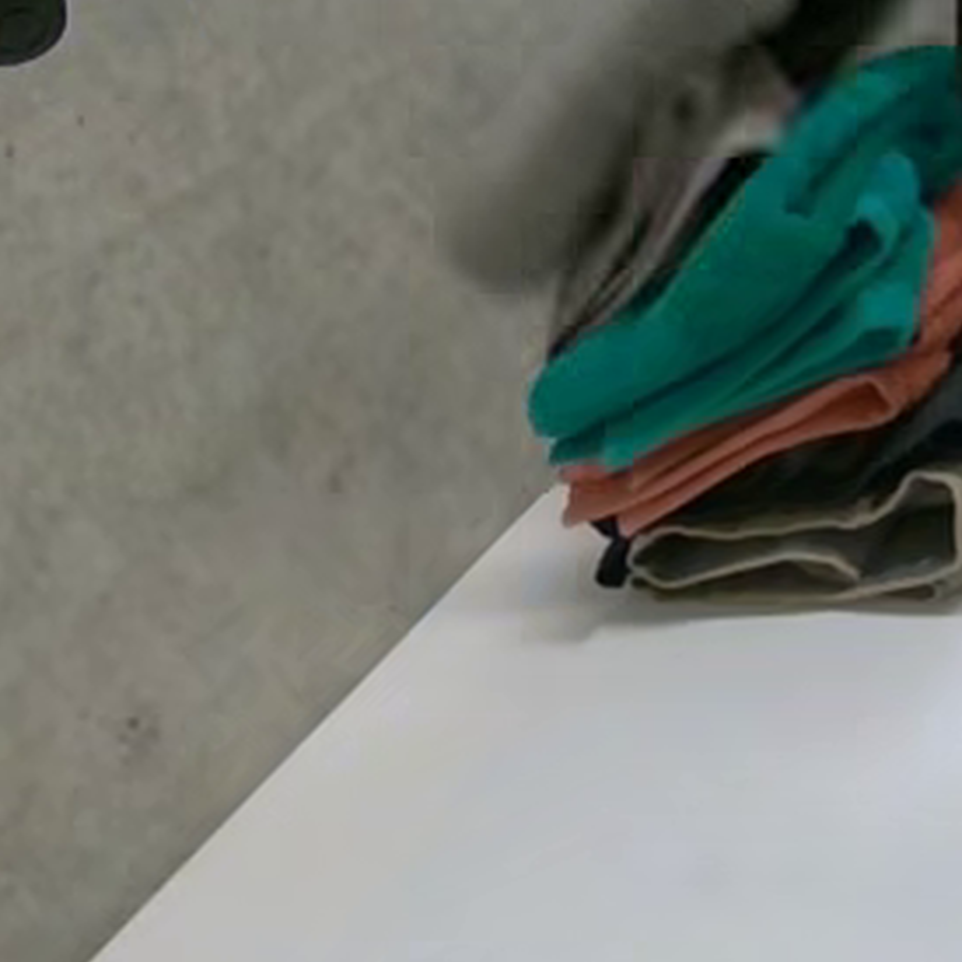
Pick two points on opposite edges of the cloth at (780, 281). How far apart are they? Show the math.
True size ≈ 7.8 cm
Edges: (719, 220), (861, 364)
Apparent size = √((861 - 719)² + (364 - 220)²) = 202 px
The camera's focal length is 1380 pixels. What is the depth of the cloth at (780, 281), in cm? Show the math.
Depth = focal length × true size / apparent size = 1380 × 7.8 / 202 = 53.3 cm
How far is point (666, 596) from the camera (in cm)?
70.5
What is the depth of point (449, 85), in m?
0.983
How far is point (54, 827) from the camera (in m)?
0.699
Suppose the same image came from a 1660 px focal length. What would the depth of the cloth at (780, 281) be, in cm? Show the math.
Depth = focal length × true size / apparent size = 1660 × 7.8 / 202 = 64.1 cm
